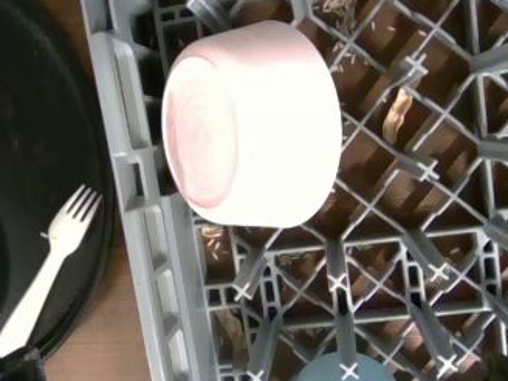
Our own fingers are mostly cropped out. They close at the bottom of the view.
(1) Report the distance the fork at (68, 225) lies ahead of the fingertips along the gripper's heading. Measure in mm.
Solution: 263
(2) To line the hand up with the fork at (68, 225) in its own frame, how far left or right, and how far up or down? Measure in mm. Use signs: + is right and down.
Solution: [-141, 109]
